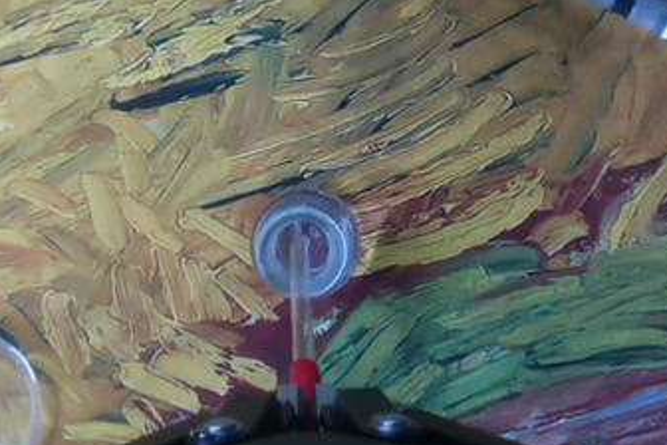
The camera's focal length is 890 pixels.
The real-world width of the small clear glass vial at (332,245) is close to 4.2 centimetres.
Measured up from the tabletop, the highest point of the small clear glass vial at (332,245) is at 6.9 centimetres.
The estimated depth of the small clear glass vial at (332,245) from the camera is 34.9 centimetres.
